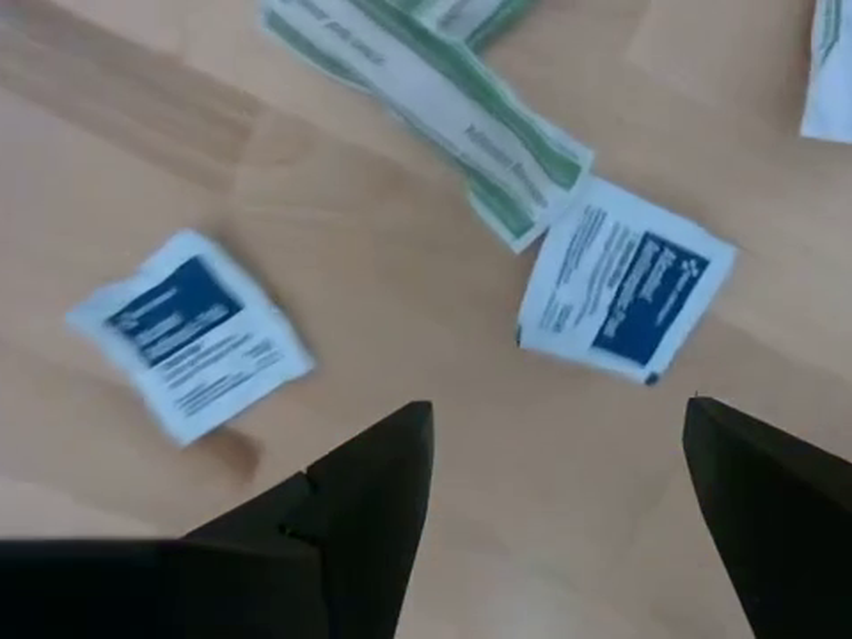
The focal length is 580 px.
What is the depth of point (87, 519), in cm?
18.3
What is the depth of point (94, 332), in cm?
15.9
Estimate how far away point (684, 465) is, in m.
0.181
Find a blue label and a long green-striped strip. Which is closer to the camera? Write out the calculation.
Blue label: at (622, 295), depth ≈ 15.8 cm
Long green-striped strip: at (465, 125), depth ≈ 13.6 cm
Comparison: 13.6 < 15.8
Answer: long green-striped strip
